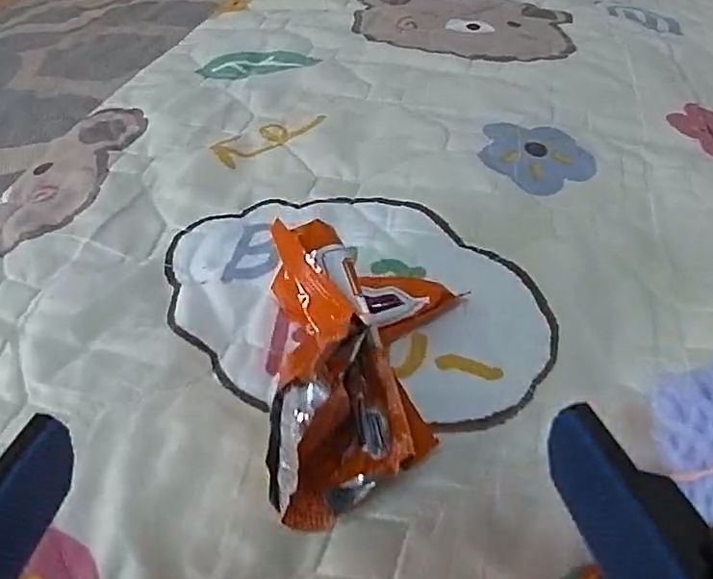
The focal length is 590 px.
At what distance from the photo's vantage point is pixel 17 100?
1.653 ft

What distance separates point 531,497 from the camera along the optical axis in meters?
0.207

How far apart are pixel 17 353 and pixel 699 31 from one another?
0.733 m

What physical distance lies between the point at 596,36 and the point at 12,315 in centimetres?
56.3

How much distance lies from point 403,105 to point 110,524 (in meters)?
0.337

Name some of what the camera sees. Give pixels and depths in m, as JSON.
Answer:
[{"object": "crumpled orange snack wrapper", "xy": [343, 367], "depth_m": 0.196}]

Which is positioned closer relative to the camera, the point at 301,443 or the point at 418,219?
the point at 301,443

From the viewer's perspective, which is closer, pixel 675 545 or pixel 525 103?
pixel 675 545

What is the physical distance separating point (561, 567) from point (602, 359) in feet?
0.335

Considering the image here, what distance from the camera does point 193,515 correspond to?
0.197m

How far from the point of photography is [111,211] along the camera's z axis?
1.072 ft

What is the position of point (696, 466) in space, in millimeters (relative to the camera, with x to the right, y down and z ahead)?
(118, 62, 174)

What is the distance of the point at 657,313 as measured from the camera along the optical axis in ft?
0.883

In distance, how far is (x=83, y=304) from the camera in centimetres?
27.0

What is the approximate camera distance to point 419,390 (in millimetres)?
241

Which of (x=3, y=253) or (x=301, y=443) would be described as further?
(x=3, y=253)

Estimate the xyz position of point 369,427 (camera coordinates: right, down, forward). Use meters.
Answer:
(0.005, 0.047, 0.198)

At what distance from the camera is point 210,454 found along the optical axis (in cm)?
21.6
